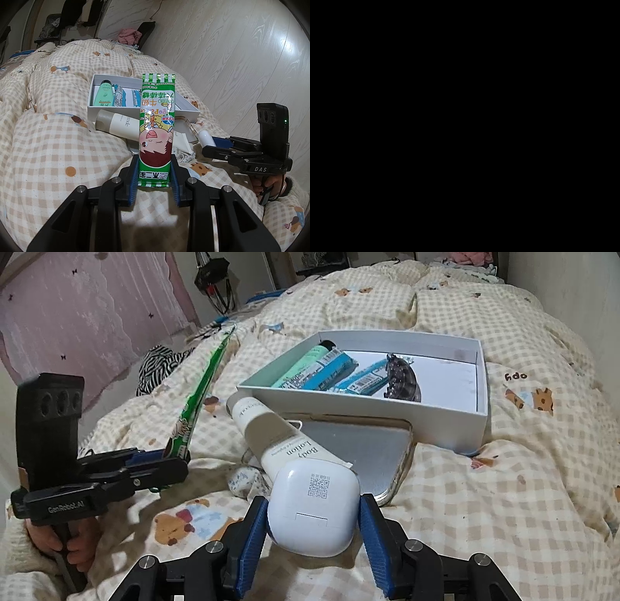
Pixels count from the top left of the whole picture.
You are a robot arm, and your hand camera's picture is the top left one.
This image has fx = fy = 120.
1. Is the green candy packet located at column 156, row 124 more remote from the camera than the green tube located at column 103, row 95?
no
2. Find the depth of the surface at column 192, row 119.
approximately 29.7 cm
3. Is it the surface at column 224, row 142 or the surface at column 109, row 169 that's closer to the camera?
the surface at column 109, row 169
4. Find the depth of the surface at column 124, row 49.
approximately 78.7 cm
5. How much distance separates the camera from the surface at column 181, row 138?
approximately 20.6 cm
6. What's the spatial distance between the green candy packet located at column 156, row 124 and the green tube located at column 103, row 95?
approximately 20.1 cm
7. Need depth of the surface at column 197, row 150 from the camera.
approximately 20.9 cm
